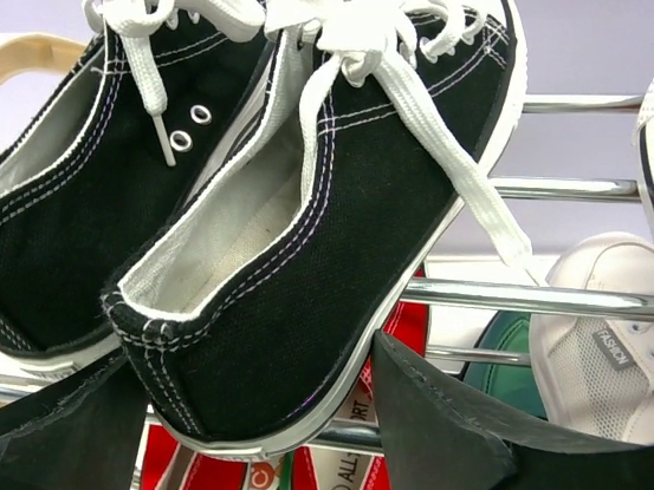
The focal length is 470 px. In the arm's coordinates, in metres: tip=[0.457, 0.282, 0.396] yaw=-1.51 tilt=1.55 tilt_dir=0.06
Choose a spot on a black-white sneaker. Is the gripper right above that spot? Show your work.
Black-white sneaker: pixel (245, 313)
Spot straight below the gripper: (298, 468)
Error right in the picture ≈ 0.002 m
Error up in the picture ≈ -0.014 m (measured parallel to the ground, though from here the point appears above the landing spot)
Picture right, in the arm's axes = (cos(yaw), sin(yaw)) = (cos(-1.51), sin(-1.51)) = (0.061, -0.998)
Picture up, in the arm's axes = (-sin(yaw), cos(yaw)) = (0.998, 0.061)
Move = error right * picture right + error up * picture up = 0.002 * (0.061, -0.998) + (-0.014) * (0.998, 0.061) = (-0.014, -0.003) m
Target = tip + move = (0.457, 0.282) + (-0.014, -0.003) = (0.443, 0.279) m
Length of the move = sqrt((-0.014)^2 + (-0.003)^2) = 0.014 m
Lined up (within 0.02 m)? 0.014 < 0.02, so yes
